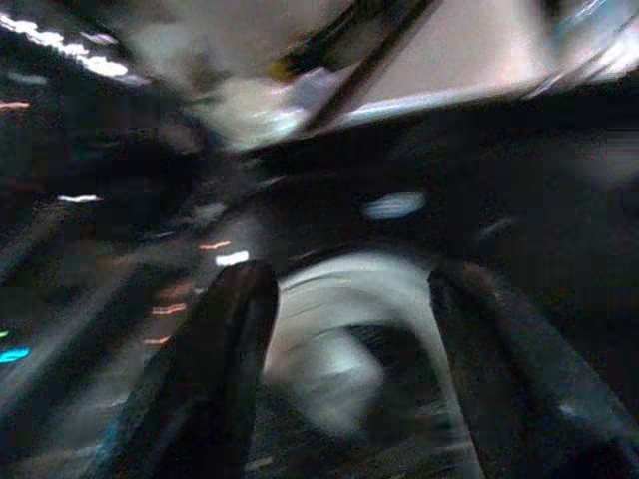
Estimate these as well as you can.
How far does the point at (256, 313) lie from the point of view of this shot (inches)? Format: JSON
Answer: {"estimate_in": 3.2}
What's the camera's distance to the point at (214, 319) (inches)? Format: JSON
Answer: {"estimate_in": 2.9}
what is distance of the point at (372, 259) to the camera
Use inches. Format: JSON
Answer: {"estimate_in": 17.3}
does the point at (606, 391) exceed 1in in distance from the camera
Format: JSON
Answer: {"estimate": true}
Can you see whether the point at (433, 275) or the point at (504, 363) is farther from the camera? Format: JSON
Answer: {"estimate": "point at (433, 275)"}
From the camera, how far is the point at (577, 368) (inches)? Format: JSON
Answer: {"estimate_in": 2.5}
Say how far the point at (504, 363) is from the point at (577, 368). Use inches. Format: JSON
Answer: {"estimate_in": 0.4}
